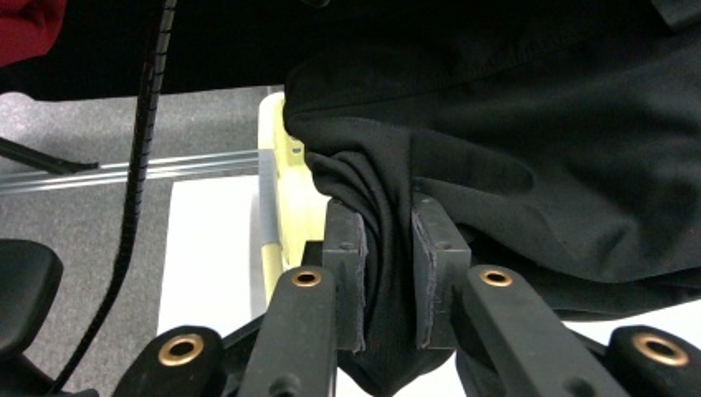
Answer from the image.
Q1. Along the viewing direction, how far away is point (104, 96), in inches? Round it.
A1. about 49 in

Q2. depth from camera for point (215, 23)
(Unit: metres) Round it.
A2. about 1.07 m

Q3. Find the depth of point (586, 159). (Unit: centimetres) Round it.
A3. about 13 cm

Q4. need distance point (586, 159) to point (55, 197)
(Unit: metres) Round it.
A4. about 1.41 m

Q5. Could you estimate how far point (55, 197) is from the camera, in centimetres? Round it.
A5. about 112 cm

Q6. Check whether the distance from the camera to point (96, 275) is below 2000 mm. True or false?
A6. true

